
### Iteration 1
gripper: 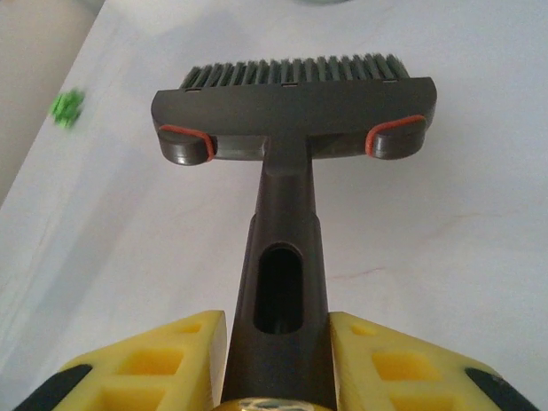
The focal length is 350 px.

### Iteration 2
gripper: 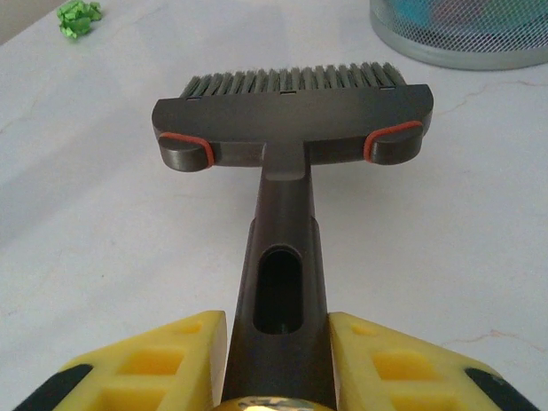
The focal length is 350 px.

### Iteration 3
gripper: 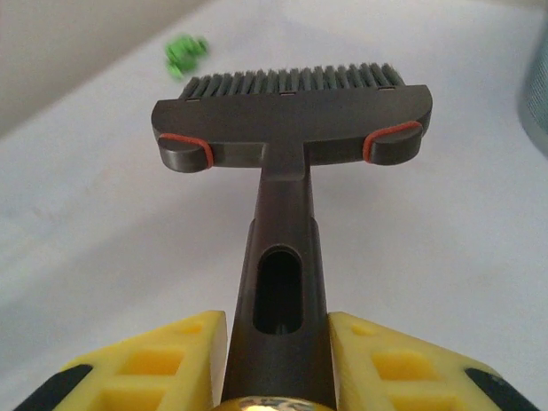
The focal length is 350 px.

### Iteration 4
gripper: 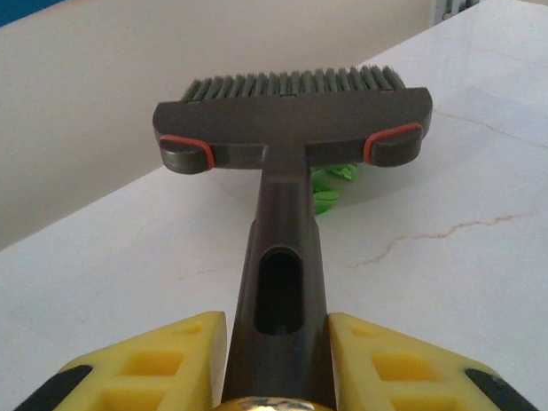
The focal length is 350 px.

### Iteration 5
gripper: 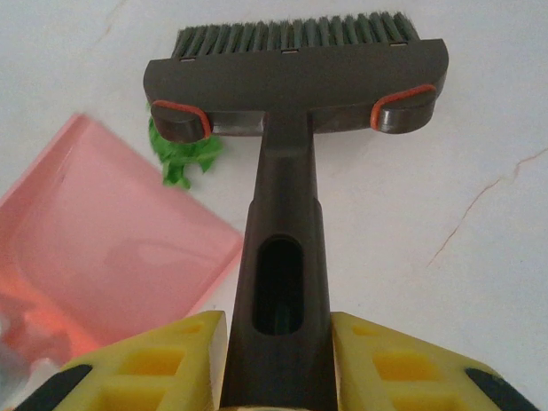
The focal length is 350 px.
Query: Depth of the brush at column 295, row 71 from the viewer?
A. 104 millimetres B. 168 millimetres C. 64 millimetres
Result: B.
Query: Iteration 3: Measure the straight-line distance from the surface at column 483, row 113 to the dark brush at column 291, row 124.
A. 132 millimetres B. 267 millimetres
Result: B.
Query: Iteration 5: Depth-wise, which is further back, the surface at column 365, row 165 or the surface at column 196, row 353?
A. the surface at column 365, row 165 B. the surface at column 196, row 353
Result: A.
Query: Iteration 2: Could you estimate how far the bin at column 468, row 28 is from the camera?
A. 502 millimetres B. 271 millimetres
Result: B.
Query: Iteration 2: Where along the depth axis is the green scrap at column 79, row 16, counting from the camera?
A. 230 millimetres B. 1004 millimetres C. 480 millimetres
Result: C.
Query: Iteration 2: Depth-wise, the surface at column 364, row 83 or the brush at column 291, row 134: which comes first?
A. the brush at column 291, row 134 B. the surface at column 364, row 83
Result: A.
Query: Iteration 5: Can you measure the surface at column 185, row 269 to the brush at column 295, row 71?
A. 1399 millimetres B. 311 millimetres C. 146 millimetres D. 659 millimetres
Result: C.
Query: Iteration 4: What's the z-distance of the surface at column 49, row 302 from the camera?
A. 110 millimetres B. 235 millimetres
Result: B.
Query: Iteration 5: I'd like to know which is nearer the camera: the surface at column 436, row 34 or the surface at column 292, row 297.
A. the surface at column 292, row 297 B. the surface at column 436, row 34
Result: A.
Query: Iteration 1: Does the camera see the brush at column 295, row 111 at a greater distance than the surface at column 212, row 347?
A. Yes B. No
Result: A.
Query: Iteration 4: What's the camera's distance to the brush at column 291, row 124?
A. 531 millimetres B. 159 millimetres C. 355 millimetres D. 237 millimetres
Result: B.
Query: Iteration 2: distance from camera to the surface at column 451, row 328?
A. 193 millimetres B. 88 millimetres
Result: A.
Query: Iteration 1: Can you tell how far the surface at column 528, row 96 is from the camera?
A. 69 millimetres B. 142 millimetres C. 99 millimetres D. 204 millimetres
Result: D.
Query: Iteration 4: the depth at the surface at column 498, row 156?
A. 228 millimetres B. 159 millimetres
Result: A.
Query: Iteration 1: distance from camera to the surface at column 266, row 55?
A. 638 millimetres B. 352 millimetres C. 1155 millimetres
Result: B.
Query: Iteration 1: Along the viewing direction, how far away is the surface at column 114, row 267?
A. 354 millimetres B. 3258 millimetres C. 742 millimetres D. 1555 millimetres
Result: A.
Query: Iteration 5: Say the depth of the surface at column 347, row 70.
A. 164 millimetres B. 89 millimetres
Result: A.
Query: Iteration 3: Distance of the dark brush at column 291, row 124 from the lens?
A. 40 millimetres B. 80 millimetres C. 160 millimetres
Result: C.
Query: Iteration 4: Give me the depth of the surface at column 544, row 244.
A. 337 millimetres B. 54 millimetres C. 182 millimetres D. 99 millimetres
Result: C.
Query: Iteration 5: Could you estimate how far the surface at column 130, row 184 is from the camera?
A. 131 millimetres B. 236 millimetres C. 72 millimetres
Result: B.
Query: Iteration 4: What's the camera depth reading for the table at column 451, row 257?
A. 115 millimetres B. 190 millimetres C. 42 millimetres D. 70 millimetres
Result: B.
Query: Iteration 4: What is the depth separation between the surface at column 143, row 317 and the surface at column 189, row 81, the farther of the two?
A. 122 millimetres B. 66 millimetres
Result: A.
